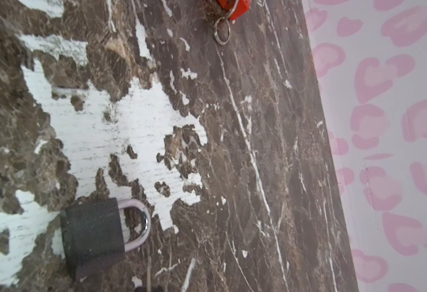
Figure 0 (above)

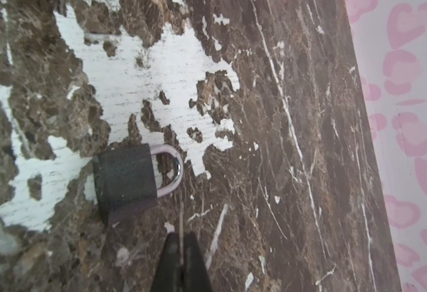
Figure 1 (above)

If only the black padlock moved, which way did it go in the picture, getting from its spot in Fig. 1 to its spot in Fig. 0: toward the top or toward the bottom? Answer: Toward the bottom
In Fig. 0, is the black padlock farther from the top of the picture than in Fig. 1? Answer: Yes
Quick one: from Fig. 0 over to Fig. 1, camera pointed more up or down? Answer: Down
